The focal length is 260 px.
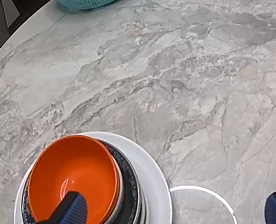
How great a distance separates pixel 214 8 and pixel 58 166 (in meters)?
0.432

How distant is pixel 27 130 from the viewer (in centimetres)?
43.0

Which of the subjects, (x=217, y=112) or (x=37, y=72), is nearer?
(x=217, y=112)

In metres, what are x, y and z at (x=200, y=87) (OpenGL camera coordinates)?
(0.096, 0.038, -0.398)

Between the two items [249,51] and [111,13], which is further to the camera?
[111,13]

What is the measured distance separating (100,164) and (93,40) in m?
0.312

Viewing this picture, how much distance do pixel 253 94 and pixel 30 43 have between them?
501mm

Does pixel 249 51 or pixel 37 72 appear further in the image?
pixel 37 72

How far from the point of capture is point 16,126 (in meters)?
0.442

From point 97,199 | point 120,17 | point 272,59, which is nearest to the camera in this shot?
point 97,199

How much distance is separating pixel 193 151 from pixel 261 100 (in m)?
0.133

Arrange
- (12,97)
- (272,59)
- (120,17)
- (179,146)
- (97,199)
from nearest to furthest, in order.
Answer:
(97,199)
(179,146)
(272,59)
(12,97)
(120,17)

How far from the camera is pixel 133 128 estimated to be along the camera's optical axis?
38.4 centimetres

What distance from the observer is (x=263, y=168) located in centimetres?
30.7

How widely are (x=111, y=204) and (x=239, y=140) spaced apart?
19.9 cm

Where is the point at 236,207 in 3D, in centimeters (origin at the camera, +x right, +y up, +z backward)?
(11.9, -11.8, -29.0)

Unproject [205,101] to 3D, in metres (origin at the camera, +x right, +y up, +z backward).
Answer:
(0.100, 0.016, -0.383)

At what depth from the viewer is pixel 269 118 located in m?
0.343

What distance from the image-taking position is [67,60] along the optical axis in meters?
0.503

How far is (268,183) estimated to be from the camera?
29.5 cm

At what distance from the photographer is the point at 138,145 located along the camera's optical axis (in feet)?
1.108

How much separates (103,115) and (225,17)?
30.9cm

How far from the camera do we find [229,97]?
377mm
